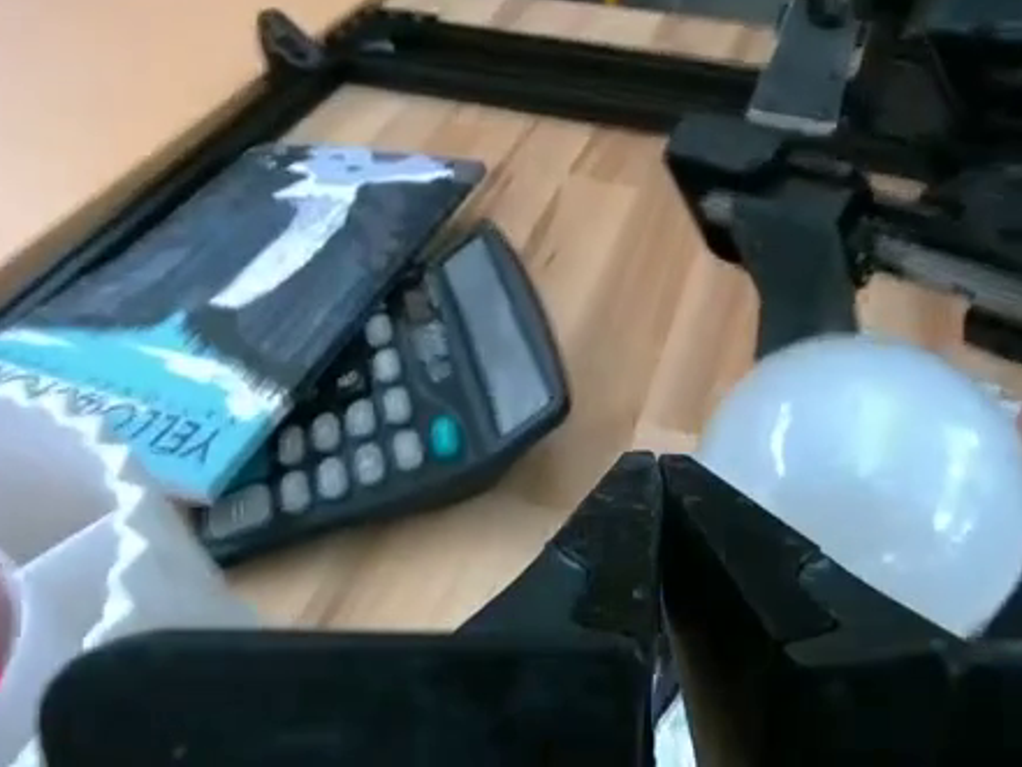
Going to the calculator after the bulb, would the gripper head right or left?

left

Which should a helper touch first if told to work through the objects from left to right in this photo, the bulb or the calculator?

the calculator

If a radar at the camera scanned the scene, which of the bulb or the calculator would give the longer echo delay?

the calculator

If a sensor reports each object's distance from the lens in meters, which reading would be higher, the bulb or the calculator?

the calculator

